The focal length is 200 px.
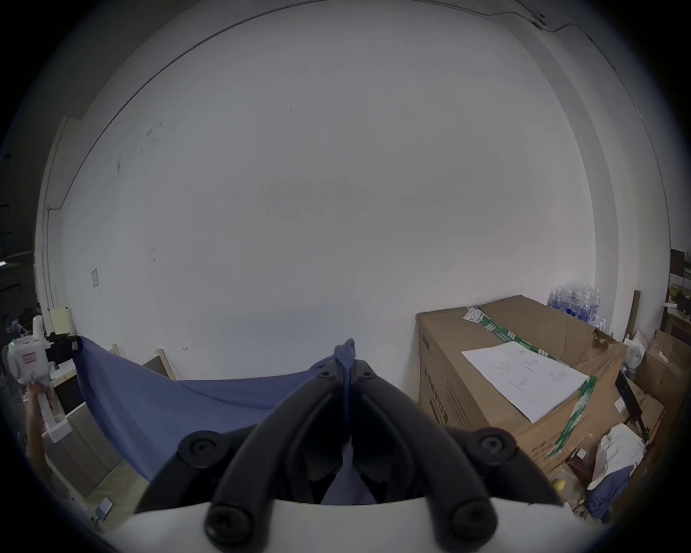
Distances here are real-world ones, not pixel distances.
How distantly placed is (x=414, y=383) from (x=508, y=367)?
62.6 cm

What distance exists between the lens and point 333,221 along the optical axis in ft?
2.617

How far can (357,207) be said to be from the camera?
784 mm

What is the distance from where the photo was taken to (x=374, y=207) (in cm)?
78.0

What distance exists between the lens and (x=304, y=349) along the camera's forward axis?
0.887 metres

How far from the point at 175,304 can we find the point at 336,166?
111.4 centimetres

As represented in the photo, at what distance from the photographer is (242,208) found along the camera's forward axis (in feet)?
2.638

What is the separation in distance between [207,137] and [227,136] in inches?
5.53

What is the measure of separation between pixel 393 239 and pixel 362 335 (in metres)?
0.423

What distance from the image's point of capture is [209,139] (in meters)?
0.753

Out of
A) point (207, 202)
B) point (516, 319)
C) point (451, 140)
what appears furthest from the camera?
point (207, 202)

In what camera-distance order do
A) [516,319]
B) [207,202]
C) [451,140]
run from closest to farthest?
[516,319] → [451,140] → [207,202]

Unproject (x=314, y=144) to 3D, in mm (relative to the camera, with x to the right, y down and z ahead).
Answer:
(-130, -562, 748)

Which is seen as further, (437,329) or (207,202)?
(207,202)

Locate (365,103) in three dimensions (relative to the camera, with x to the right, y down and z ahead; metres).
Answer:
(0.090, -0.775, 0.702)

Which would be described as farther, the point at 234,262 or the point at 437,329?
the point at 234,262

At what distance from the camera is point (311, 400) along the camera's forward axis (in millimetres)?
71

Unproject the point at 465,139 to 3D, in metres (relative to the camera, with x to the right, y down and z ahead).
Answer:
(0.551, -0.628, 0.695)

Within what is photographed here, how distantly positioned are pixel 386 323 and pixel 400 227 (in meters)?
0.403

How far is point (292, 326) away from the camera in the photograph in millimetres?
873

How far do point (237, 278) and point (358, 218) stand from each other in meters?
0.595

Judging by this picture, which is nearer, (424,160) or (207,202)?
(424,160)

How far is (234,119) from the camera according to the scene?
0.734 m
